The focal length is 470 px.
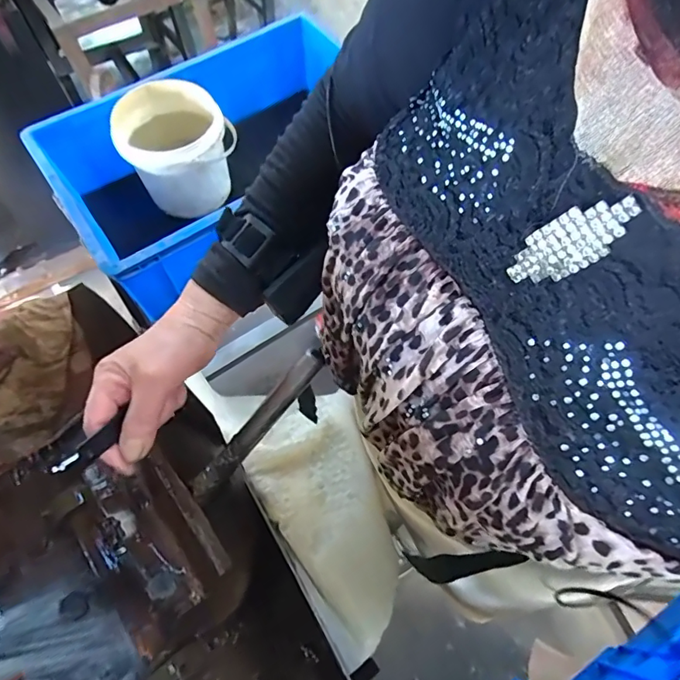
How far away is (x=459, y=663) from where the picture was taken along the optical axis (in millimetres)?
1019

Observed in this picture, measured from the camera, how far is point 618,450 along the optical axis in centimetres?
18.0

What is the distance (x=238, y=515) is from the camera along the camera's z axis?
17.33 inches

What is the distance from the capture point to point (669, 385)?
164mm

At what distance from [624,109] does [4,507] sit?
0.73 m

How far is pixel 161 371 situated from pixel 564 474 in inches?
10.34

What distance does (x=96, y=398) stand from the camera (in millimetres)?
333

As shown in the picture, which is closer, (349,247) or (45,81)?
(349,247)

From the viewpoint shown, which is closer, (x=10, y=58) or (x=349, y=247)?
(x=349, y=247)

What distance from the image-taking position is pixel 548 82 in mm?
175

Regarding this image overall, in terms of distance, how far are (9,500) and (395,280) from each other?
2.008ft

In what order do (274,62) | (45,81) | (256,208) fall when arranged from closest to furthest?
(256,208), (274,62), (45,81)

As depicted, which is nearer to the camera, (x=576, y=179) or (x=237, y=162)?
(x=576, y=179)

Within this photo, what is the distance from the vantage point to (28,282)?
1.44 meters

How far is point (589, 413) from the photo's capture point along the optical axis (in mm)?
185

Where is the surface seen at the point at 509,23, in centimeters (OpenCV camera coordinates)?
(6.9, -12.8, 18.8)

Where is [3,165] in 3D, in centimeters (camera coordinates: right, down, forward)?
(-89.4, -46.4, 123.6)

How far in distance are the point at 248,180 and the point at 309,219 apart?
63.7 centimetres

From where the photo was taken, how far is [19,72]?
1077 millimetres

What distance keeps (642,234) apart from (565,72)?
0.217 ft

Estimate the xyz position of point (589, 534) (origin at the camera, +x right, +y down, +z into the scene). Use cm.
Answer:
(10.2, 8.0, 19.0)

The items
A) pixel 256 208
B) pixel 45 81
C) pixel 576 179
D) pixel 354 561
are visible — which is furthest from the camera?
pixel 45 81
